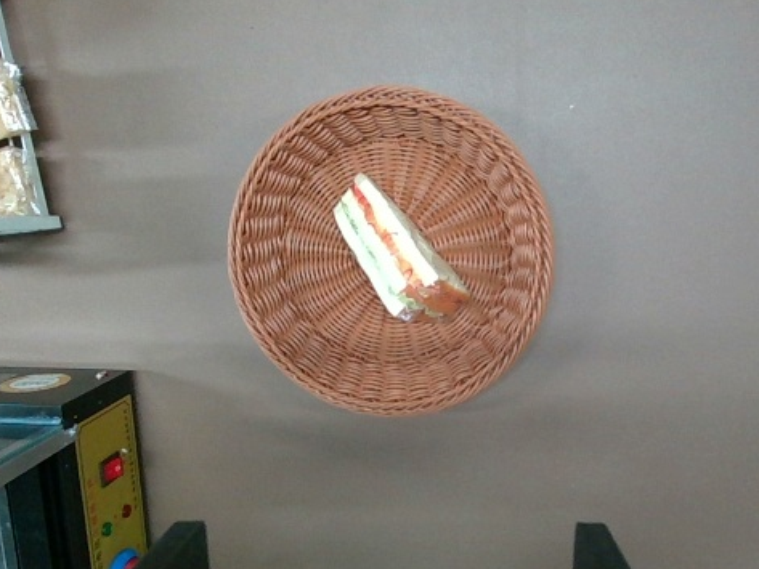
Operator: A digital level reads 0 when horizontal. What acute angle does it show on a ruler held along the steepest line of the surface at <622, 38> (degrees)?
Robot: 0
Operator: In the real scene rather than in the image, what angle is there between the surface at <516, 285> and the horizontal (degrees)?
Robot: 54
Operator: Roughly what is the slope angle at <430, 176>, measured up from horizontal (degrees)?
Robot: 0
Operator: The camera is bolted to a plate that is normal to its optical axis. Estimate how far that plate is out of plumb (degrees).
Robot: 78
